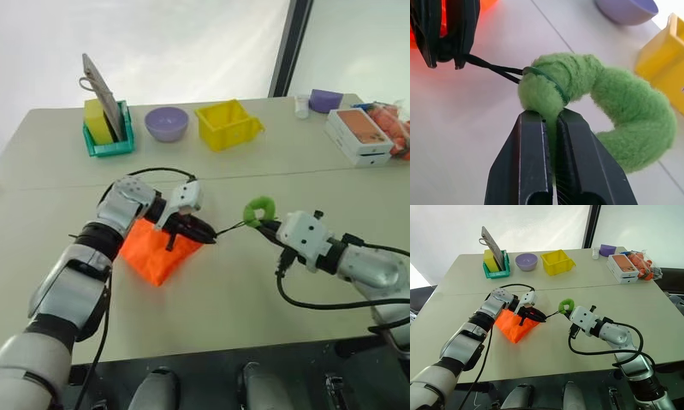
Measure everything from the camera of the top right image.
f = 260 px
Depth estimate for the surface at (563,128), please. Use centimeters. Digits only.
7.9
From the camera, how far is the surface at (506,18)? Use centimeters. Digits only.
31.7
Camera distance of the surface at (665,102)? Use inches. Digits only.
4.2
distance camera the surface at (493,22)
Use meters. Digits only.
0.295
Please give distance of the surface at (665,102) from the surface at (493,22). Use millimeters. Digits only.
237
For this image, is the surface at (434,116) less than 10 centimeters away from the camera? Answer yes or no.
no
